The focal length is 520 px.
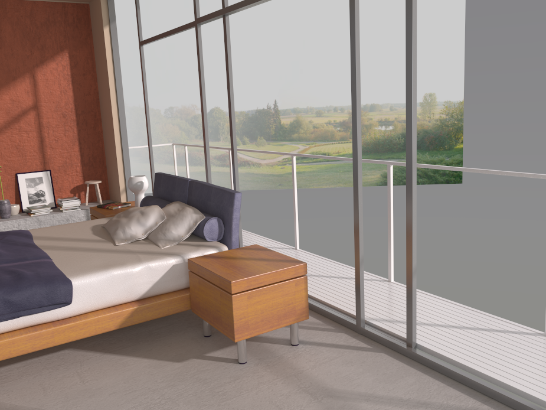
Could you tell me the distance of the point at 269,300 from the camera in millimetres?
3268

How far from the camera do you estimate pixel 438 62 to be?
22678 millimetres

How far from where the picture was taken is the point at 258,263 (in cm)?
344

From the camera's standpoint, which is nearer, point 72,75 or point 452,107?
point 72,75

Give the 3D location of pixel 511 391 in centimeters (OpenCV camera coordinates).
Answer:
(125, 97, 276)

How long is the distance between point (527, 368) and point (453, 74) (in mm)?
21797

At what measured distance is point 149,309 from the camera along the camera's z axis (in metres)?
3.54

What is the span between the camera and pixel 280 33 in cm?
2314

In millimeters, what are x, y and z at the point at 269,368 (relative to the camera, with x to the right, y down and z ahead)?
(-22, 999, 3200)

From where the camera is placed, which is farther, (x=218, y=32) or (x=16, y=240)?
(x=218, y=32)

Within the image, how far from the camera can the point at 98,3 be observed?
7.13m

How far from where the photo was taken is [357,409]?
274 centimetres

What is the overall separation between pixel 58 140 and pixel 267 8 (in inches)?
691

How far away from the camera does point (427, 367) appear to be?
3137 mm

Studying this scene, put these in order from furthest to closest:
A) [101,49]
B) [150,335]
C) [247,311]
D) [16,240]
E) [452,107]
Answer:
1. [452,107]
2. [101,49]
3. [16,240]
4. [150,335]
5. [247,311]

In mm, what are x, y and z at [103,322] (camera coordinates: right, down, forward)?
(-1096, 758, 3378)

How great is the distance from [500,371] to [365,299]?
127 cm

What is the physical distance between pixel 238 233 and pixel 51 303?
1.42m

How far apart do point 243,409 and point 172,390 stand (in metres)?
0.47

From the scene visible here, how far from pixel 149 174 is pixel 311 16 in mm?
10431

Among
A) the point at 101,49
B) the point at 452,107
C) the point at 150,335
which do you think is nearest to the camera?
the point at 150,335

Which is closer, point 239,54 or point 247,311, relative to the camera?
point 247,311

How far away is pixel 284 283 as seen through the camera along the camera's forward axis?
332 centimetres
